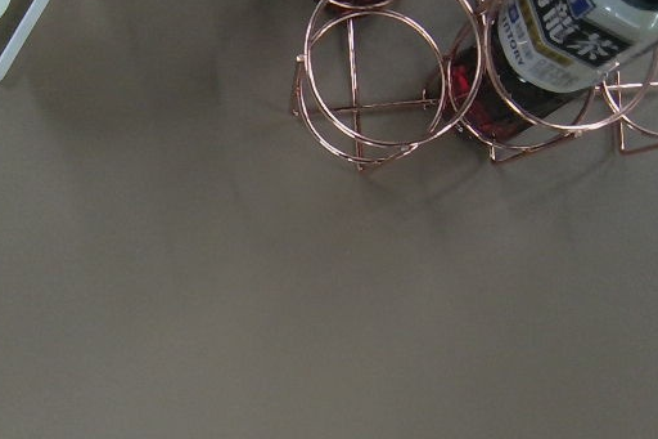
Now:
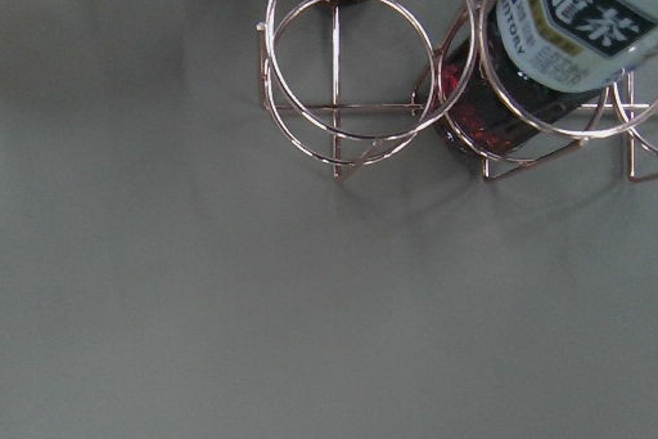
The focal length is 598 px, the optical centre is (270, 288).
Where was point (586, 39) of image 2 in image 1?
[576, 54]
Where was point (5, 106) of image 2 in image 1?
[63, 130]
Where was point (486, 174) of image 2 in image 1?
[493, 158]
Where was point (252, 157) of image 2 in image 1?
[285, 159]
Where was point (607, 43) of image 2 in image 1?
[593, 57]
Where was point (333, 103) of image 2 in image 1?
[353, 105]
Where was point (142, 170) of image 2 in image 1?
[188, 178]
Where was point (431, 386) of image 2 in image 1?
[456, 348]
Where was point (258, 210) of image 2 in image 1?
[294, 205]
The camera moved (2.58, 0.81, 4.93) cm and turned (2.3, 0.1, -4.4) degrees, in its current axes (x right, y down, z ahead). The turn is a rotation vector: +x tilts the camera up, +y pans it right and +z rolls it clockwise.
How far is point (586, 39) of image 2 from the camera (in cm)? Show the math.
Match in image 1: (576, 54)
Lens distortion: small
With the camera's turn undone = (576, 54) rotated by (-2.3, -0.1, 4.4) degrees = (586, 105)
Shift in y = 105 - 39 = 66 px
Pixels from centre = 105 - 288 = -183 px
Depth = (focal length × move down - pixels from centre × move ahead) / shift = (598 × 0.81 - (-183) × 4.93) / 66 = (484.38 - (-902.19)) / 66 = 1386.57 / 66 = 21.0 cm
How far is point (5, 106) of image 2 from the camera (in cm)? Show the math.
Match in image 1: (63, 130)
Lens distortion: small
With the camera's turn undone = (63, 130) rotated by (-2.3, -0.1, 4.4) degrees = (76, 140)
Shift in x = 76 - 5 = 71 px
Pixels from centre = 76 - 270 = -194 px
Depth = (focal length × move right - pixels from centre × move ahead) / shift = (598 × 2.58 - (-194) × 4.93) / 71 = (1542.84 - (-956.42)) / 71 = 2499.26 / 71 = 35.2 cm
